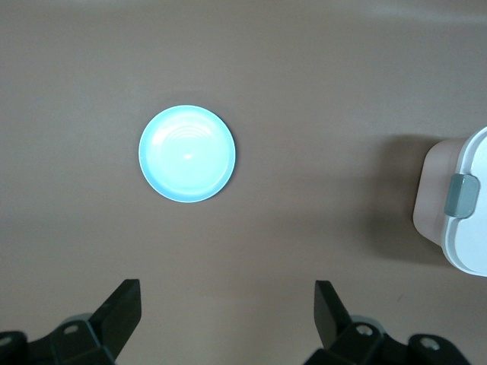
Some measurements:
How much farther forward along the approach axis is the light blue plate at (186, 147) than the fingertips? Round it. 0.42 m
Can you see if the light blue plate is left of the fingertips? Reply YES or NO. YES
Which vertical adjustment, up or down in the camera picture, aims the jaws straight at the light blue plate? Up
